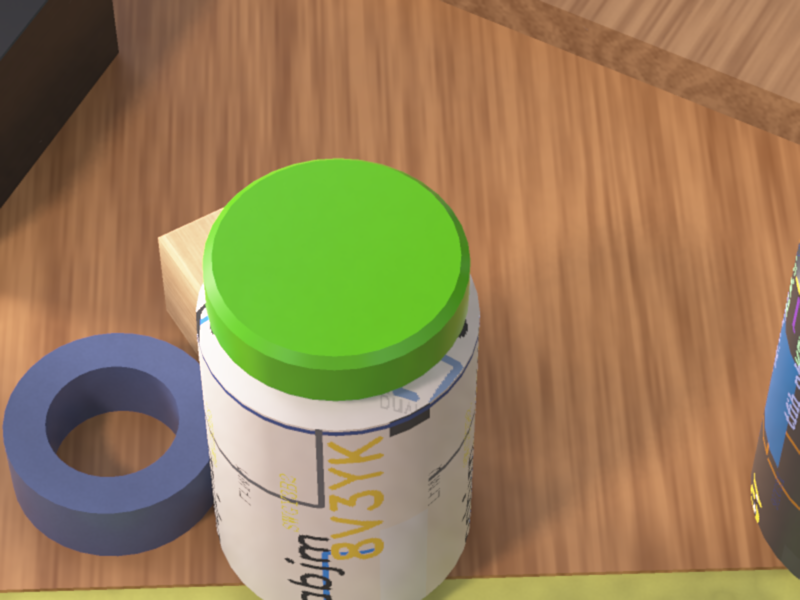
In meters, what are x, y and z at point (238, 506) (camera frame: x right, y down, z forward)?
(-0.036, 0.046, 0.568)

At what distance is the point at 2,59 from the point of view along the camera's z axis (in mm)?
639

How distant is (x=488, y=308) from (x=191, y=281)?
81mm

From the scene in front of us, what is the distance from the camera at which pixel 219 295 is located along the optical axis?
1.711ft

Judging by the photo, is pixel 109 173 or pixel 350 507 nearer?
pixel 350 507

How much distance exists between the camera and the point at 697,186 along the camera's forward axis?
676 mm

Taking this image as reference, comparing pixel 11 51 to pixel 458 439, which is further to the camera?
pixel 11 51

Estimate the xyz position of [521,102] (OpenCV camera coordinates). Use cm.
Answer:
(3.3, -5.4, 69.4)

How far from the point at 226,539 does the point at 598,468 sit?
0.095 meters

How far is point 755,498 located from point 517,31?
0.555 ft

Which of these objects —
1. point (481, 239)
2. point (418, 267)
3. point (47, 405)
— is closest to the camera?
point (418, 267)

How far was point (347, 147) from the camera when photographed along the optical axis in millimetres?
684

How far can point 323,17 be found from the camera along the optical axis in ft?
2.338

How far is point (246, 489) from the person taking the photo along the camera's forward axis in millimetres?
558

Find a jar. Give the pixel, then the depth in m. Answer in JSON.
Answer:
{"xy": [339, 382], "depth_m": 0.516}

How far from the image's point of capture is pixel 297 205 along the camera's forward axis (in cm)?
53.6

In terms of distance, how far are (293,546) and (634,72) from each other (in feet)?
0.647

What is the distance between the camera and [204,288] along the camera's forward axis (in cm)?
52.8
